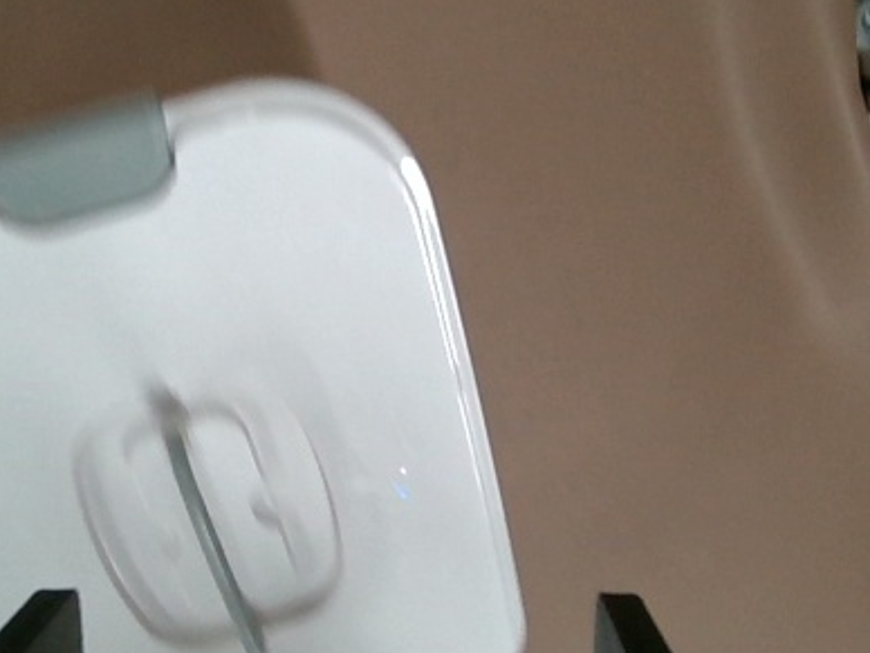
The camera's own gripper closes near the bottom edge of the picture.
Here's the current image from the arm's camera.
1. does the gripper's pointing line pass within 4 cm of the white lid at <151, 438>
No
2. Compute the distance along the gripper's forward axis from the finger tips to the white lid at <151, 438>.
179 mm
